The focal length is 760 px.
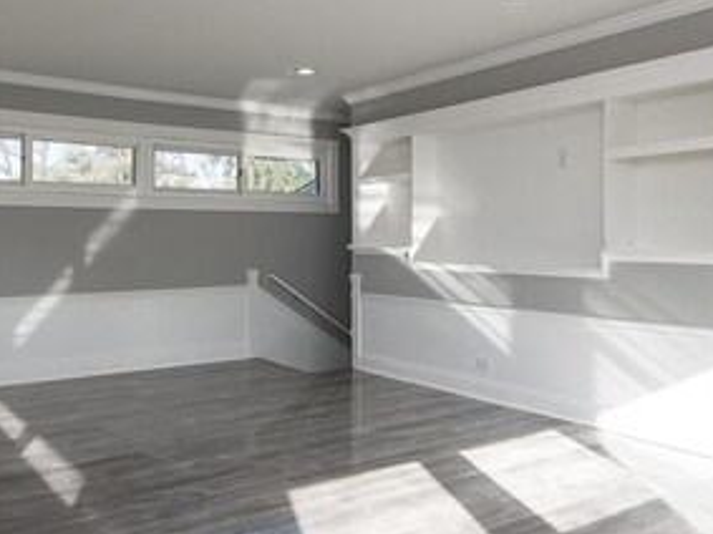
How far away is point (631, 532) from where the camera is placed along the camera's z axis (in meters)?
3.25

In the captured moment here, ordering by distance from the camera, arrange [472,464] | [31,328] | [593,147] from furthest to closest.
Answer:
[31,328], [593,147], [472,464]

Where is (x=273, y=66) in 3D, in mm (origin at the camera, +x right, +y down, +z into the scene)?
(-658, -1577, 5835)

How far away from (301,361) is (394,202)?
1.98 meters

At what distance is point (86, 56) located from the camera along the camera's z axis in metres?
5.51

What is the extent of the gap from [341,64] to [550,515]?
367 centimetres

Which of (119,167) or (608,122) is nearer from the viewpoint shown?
(608,122)

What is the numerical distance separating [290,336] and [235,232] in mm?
1213

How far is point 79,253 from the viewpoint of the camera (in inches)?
254

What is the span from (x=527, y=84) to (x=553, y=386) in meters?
2.11

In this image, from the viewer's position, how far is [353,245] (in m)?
6.98

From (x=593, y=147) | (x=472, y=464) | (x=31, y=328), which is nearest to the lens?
(x=472, y=464)

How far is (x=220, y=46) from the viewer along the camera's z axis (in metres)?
5.23

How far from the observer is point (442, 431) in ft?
15.7

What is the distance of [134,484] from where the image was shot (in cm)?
377

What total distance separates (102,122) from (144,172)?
23.0 inches

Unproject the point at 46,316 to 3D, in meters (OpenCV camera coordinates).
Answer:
(-2.60, 0.40, 6.29)

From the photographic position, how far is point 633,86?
4.60m

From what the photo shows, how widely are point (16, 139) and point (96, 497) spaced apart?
12.2ft

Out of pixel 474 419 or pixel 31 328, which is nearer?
pixel 474 419

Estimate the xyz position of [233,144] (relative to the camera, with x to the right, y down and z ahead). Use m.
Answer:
(-1.21, -1.20, 7.29)

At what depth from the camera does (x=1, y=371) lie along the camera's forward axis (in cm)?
607

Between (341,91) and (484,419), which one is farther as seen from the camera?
(341,91)
